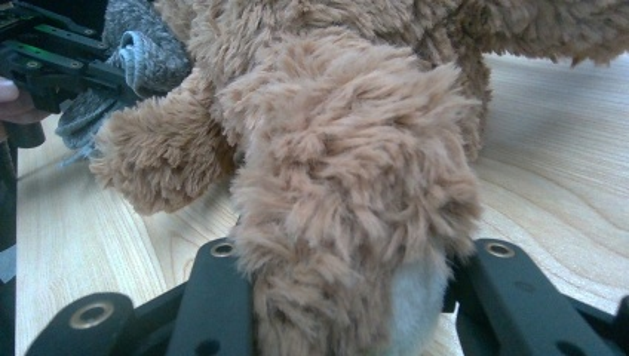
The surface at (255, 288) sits 6.6 cm from the camera.
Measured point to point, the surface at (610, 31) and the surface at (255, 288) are 16.5 cm apart.
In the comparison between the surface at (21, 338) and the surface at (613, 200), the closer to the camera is the surface at (613, 200).
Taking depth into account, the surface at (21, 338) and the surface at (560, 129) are 31.1 cm apart.
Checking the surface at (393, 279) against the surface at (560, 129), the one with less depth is the surface at (393, 279).
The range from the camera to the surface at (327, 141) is 7.1 cm.
